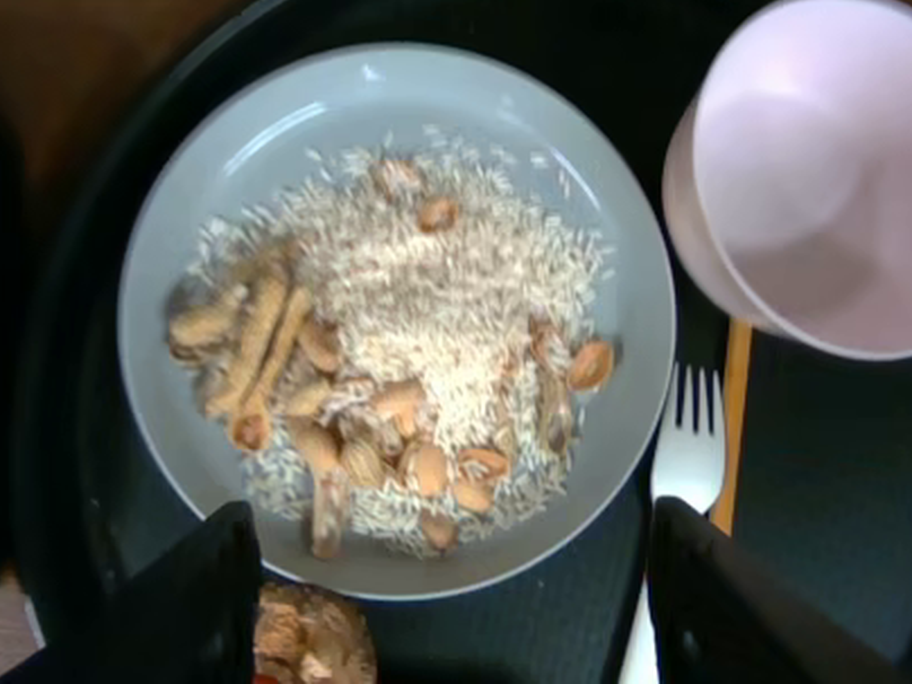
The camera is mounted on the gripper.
hand lateral shift for the black tray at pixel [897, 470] - Right 16.7 centimeters.
jaw tips to the wooden chopstick forward along the approach axis - 13.4 centimeters.
the wooden chopstick horizontal side vs hand - Right.
distance from camera to the black tray - 27.6 centimeters.
